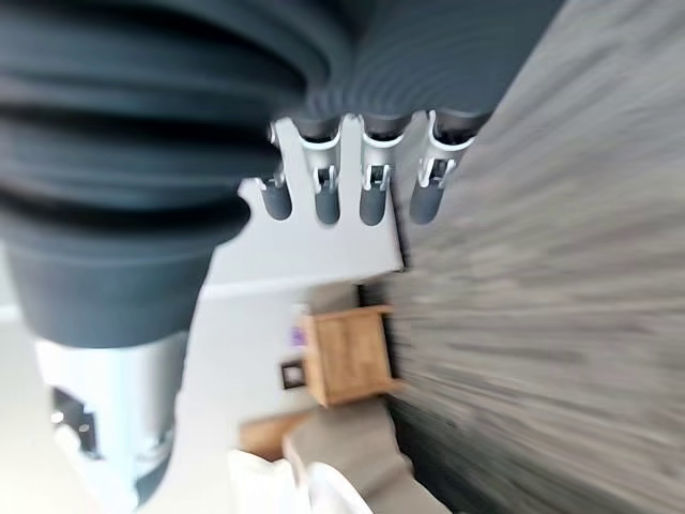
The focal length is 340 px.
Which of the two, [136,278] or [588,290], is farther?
[588,290]

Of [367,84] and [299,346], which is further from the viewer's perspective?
[299,346]

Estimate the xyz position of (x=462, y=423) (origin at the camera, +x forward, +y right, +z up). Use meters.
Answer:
(1.048, 0.422, -0.462)

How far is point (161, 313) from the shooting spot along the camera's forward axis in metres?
0.080

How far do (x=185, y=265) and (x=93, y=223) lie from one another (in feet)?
0.062

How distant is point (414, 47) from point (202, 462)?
1621 mm

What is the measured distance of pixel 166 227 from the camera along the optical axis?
0.214 ft

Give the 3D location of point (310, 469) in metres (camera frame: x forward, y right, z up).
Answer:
(0.920, -0.042, -0.530)

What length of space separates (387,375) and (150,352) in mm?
1369

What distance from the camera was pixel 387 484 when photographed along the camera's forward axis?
963 mm

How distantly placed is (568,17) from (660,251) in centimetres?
42.9

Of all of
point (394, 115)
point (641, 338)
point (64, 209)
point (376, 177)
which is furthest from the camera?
point (641, 338)

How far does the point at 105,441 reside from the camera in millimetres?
109

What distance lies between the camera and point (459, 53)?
72 mm

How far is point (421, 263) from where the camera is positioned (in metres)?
1.139

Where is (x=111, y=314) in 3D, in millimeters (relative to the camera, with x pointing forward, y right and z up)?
(74, -47, -9)

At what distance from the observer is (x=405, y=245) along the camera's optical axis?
4.013 ft

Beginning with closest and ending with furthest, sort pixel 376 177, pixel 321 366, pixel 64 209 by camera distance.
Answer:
pixel 64 209, pixel 376 177, pixel 321 366

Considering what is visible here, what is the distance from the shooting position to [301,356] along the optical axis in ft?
5.002

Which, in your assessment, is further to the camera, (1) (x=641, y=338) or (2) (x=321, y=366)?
(2) (x=321, y=366)

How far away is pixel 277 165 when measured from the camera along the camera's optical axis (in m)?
0.079

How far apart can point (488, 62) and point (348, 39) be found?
1.40 inches

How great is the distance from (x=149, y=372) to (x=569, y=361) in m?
0.832
